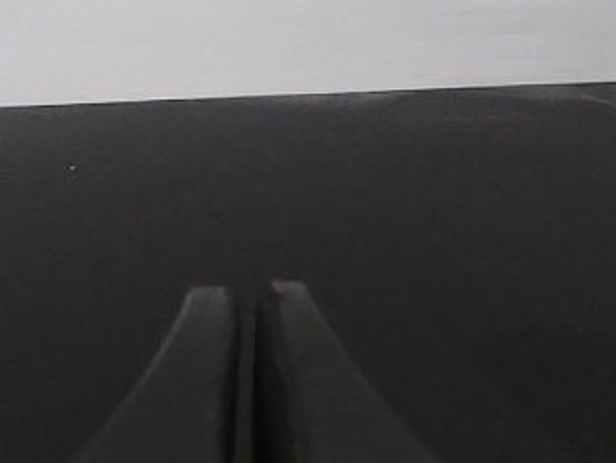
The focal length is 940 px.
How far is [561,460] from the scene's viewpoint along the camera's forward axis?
48.4 centimetres

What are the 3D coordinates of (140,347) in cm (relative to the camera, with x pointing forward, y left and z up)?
(53.1, 9.3, -6.4)

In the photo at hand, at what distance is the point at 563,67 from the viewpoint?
0.883m

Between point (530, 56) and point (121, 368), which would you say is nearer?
point (121, 368)

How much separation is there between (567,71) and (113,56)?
417 mm

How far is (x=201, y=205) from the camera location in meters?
0.652

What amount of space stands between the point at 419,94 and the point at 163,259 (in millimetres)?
326

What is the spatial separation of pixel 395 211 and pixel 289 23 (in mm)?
247

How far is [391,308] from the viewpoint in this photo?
569 mm

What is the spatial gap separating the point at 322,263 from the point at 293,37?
0.977 feet

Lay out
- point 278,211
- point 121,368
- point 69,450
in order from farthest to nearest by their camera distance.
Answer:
point 278,211
point 121,368
point 69,450

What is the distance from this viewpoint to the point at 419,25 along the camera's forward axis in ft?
2.762

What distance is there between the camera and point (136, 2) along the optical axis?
0.793m

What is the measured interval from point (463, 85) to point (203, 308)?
30.97 inches

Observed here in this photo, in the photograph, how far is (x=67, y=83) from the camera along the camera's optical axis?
2.712 feet

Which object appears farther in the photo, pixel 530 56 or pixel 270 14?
pixel 530 56

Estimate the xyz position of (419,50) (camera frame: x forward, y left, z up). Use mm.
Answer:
(854, -101, 164)

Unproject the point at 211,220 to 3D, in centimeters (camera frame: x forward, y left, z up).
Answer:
(63.7, 6.6, 0.7)

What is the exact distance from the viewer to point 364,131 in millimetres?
753

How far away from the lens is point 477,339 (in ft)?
1.809

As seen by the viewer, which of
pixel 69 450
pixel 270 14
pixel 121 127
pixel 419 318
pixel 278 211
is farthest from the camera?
pixel 270 14

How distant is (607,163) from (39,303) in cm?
43.7

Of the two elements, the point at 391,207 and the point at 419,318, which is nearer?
the point at 419,318
